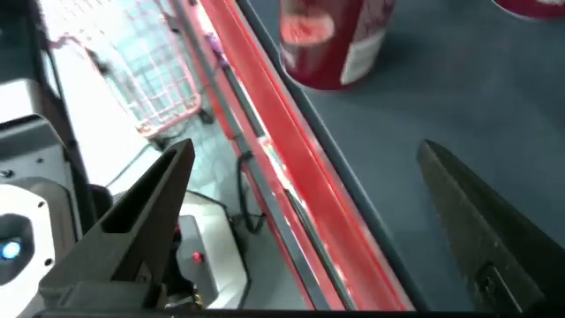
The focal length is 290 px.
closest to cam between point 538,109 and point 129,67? point 538,109
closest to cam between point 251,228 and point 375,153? point 375,153
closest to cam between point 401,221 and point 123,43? point 401,221
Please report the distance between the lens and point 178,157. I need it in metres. 0.105
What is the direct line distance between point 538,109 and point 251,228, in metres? 0.966
